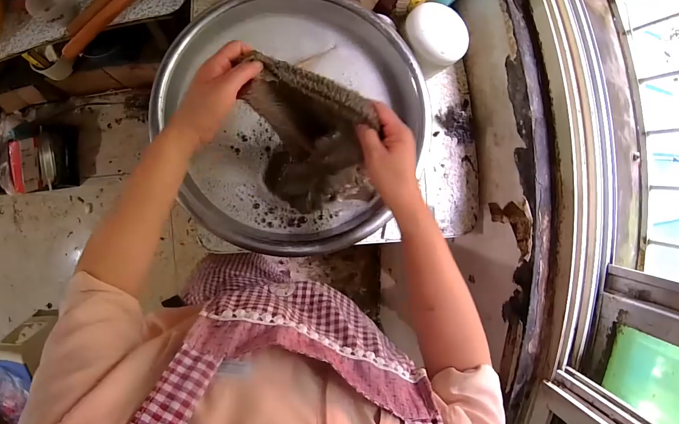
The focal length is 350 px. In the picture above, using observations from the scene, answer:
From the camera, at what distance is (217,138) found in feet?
1.692

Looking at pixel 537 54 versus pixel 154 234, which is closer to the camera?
pixel 154 234

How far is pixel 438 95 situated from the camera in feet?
2.162

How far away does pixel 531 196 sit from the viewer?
533 millimetres

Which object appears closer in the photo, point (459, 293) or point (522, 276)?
point (459, 293)

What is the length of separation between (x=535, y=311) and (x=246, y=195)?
1.759 ft

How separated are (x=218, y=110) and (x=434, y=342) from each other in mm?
320

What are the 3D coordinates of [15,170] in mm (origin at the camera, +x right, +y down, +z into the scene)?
(-1091, -156, 819)

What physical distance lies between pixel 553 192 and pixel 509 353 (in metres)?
0.303

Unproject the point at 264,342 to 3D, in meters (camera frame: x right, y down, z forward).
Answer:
(-0.051, 0.093, 0.234)

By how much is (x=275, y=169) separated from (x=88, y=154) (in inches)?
42.60

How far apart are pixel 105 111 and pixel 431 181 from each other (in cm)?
126.7

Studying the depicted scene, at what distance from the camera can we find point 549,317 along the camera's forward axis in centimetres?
54.0

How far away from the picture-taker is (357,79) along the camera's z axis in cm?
55.5

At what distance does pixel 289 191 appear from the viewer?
1.746ft

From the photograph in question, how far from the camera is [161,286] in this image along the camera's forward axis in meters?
1.279

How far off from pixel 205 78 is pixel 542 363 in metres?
0.706

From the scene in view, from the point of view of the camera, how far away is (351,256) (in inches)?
53.45

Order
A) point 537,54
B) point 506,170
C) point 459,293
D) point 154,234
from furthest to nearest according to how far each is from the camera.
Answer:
point 506,170 → point 537,54 → point 459,293 → point 154,234

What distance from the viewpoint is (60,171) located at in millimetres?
1037

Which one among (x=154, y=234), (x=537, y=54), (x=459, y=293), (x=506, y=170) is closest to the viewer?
(x=154, y=234)

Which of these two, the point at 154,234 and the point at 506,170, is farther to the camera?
the point at 506,170

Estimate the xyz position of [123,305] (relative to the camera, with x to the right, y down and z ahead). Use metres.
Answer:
(-0.195, 0.087, 0.271)
